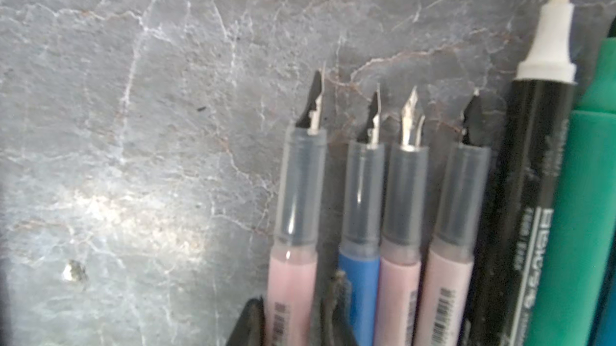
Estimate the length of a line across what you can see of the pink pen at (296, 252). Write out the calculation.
True size ≈ 1.2 cm
Edges: (271, 250), (316, 255)
Size in the image = √((316 - 271)² + (255 - 250)²) = 45 px
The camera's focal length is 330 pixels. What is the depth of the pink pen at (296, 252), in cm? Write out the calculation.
Depth = focal length · true size / size in the image = 330 · 1.2 / 45 = 8.8 cm
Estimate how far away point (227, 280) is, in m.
0.105
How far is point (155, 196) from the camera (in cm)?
10.1
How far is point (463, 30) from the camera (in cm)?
9.8
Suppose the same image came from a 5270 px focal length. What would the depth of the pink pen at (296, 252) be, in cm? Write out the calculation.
Depth = focal length · true size / size in the image = 5270 · 1.2 / 45 = 140.5 cm
